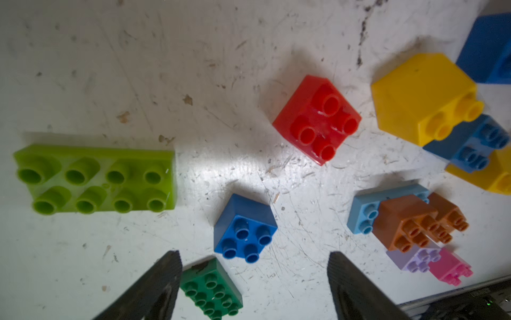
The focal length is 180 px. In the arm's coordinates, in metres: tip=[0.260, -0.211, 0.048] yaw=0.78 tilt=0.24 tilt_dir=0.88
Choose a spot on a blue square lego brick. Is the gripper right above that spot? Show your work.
Blue square lego brick: at (245, 227)
Spot straight below the gripper: (248, 236)
Gap right in the picture ≈ -0.002 m
Gap up in the picture ≈ 0.009 m
Picture right, in the arm's axes = (cos(yaw), sin(yaw)) = (cos(0.78), sin(0.78)) = (0.711, 0.703)
Picture up, in the arm's axes = (-sin(yaw), cos(yaw)) = (-0.703, 0.711)
Move = gap right × picture right + gap up × picture up = -0.002 × (0.711, 0.703) + 0.009 × (-0.703, 0.711) = (-0.008, 0.005) m
New position = tip + move = (0.260, -0.211) + (-0.008, 0.005) = (0.252, -0.206) m
Distance to move = √((-0.008)² + 0.005²) = 0.009 m
Lined up (within 0.02 m)? 0.009 < 0.02, so yes
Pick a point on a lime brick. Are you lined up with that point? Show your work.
Lime brick: at (86, 180)
Spot straight below the gripper: (248, 236)
Gap right in the picture ≈ -0.074 m
Gap up in the picture ≈ 0.045 m
Picture right, in the arm's axes = (cos(yaw), sin(yaw)) = (cos(0.78), sin(0.78)) = (0.711, 0.703)
Picture up, in the arm's axes = (-sin(yaw), cos(yaw)) = (-0.703, 0.711)
Move = gap right × picture right + gap up × picture up = -0.074 × (0.711, 0.703) + 0.045 × (-0.703, 0.711) = (-0.084, -0.020) m
New position = tip + move = (0.260, -0.211) + (-0.084, -0.020) = (0.176, -0.231) m
Distance to move = √((-0.084)² + (-0.020)²) = 0.086 m
Lined up (within 0.02 m)? 0.086 ≥ 0.02, so no
